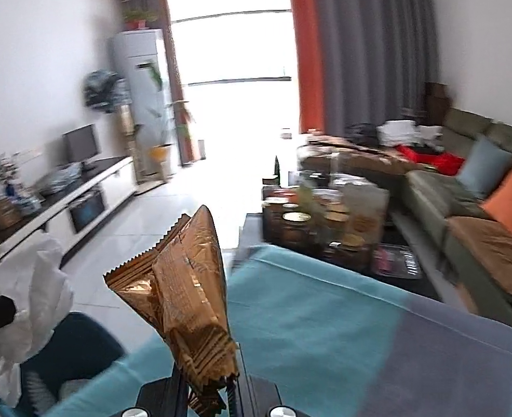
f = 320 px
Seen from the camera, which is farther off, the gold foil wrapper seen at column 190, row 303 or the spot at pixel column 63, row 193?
The spot at pixel column 63, row 193
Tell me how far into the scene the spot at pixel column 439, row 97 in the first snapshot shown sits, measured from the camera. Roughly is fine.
292 cm
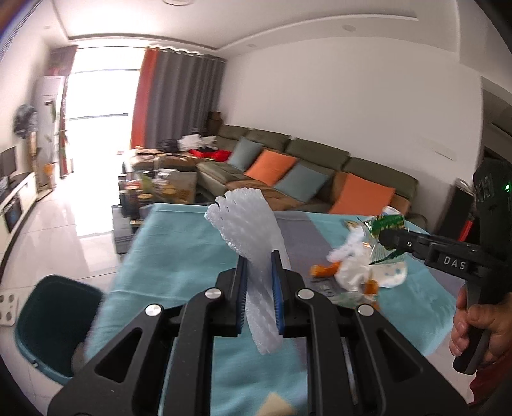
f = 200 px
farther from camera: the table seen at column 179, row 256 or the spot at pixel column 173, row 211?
The spot at pixel column 173, row 211
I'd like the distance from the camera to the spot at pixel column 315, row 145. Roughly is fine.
198 cm
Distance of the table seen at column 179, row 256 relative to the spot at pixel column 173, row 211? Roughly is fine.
15 cm
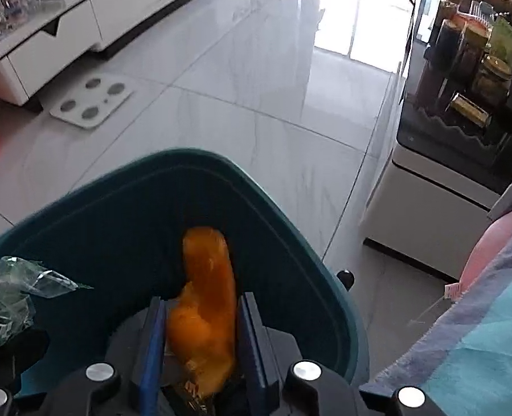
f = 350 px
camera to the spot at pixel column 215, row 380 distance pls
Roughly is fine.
11 cm
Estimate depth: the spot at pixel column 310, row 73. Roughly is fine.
143 cm
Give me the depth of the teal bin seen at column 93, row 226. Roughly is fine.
22 cm
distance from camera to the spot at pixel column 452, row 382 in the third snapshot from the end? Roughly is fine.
25 cm
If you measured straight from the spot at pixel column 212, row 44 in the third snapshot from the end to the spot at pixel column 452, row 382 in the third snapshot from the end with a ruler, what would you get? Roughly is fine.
473 cm
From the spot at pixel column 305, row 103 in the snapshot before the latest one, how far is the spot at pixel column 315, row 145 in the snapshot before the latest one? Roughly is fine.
65 cm
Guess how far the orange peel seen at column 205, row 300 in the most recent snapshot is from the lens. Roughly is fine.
12 cm
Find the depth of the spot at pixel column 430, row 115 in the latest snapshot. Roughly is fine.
67 cm
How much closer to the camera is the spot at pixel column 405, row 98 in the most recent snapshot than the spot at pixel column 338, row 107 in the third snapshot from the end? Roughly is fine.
281 cm
